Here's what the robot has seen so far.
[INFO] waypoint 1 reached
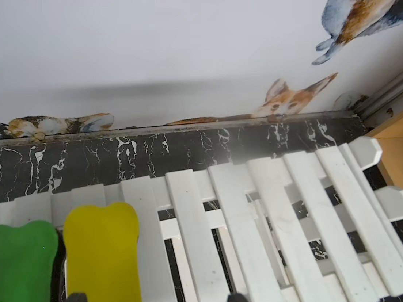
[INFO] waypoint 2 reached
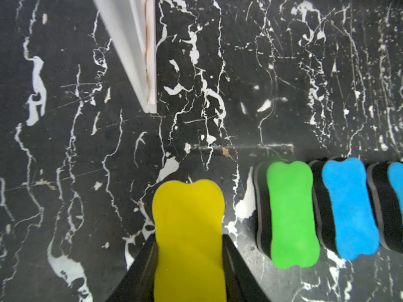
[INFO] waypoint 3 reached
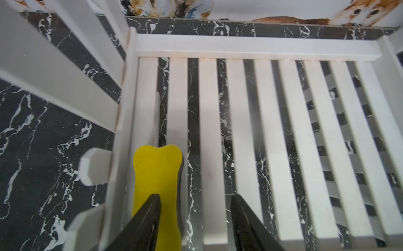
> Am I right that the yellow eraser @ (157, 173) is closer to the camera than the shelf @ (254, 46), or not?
Yes
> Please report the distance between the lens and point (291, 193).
Roughly 11.9 cm
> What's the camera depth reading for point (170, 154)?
Roughly 10.8 cm
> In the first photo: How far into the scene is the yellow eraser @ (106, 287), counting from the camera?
Roughly 10.3 cm
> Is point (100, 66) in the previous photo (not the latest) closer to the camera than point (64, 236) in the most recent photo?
Yes
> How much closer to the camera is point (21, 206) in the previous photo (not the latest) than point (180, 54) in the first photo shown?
27.9 cm
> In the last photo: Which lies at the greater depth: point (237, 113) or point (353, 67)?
Point (353, 67)
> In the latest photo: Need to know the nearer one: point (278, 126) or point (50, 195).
Point (278, 126)
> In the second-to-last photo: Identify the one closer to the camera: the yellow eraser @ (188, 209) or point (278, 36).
The yellow eraser @ (188, 209)
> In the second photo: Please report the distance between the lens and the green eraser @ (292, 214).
Roughly 12.9 cm
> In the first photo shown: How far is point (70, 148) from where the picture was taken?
Roughly 42.9 cm
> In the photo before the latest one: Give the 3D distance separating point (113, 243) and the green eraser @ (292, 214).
Roughly 13.5 cm
